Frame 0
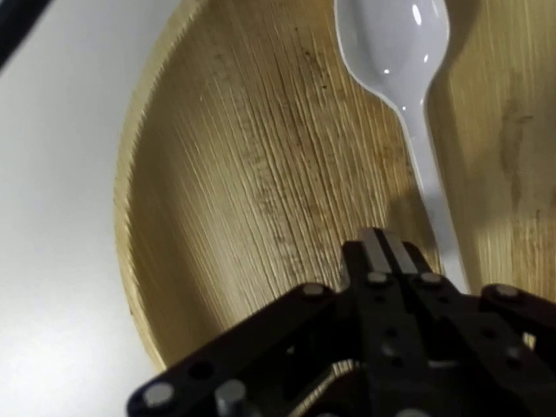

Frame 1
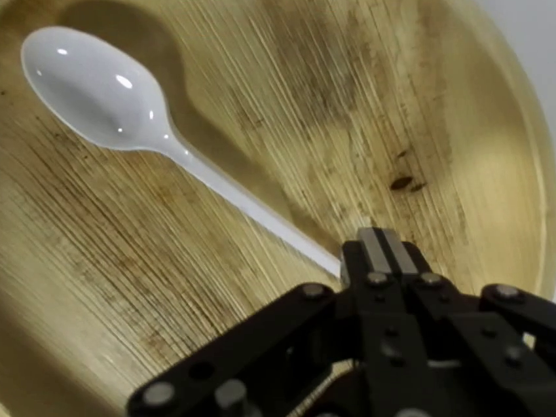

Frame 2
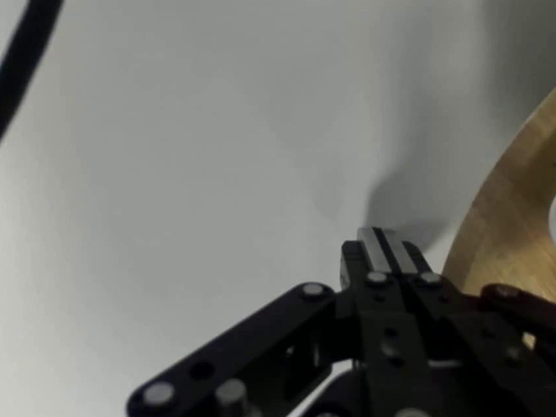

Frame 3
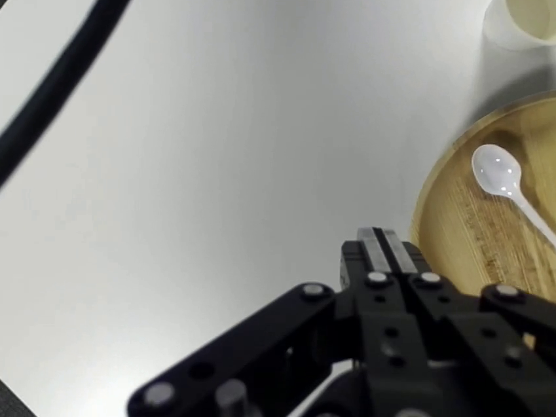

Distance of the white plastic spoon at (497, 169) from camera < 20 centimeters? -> no
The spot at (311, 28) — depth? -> About 41.9 centimeters from the camera.
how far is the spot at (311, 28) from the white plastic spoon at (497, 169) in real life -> They're about 21.8 centimeters apart.
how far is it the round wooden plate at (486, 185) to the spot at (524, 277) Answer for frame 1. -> Estimated: 4.4 centimeters.
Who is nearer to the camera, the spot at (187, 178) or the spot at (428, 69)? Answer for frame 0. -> The spot at (428, 69), it seems.
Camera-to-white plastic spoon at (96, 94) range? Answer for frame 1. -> Depth: 17.9 centimeters.
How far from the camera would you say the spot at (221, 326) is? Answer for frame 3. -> 48.4 centimeters from the camera.
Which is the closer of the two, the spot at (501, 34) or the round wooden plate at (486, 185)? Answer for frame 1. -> That would be the spot at (501, 34).
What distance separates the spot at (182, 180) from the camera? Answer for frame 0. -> Roughly 19.0 centimeters from the viewpoint.
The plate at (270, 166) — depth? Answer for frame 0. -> Maybe 18.5 centimeters.
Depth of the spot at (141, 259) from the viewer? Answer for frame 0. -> Close to 18.7 centimeters.
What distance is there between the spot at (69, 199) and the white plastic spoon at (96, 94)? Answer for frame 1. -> Approximately 5.0 centimeters.
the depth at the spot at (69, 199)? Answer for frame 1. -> 19.9 centimeters or so.
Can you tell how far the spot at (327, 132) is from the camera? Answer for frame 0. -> About 17.8 centimeters from the camera.
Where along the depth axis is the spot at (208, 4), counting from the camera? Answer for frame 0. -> 15.6 centimeters from the camera.
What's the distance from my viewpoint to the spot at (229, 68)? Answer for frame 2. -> 18.1 centimeters from the camera.
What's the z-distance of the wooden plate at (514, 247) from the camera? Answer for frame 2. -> Roughly 15.3 centimeters.
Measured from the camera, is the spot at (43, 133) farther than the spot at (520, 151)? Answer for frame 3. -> yes
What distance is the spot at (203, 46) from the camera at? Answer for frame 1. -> Roughly 18.4 centimeters from the viewpoint.
